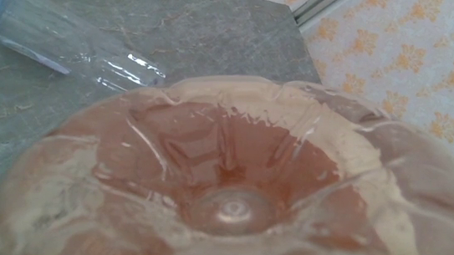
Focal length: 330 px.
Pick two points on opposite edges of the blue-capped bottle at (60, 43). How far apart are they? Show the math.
Real size ≈ 5.5 cm
Edges: (48, 66), (76, 16)
Apparent size = sqrt((76 - 48)^2 + (66 - 16)^2) = 57 px
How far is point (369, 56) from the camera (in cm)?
67.0
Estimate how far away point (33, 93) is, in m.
0.31
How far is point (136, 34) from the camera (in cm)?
41.5
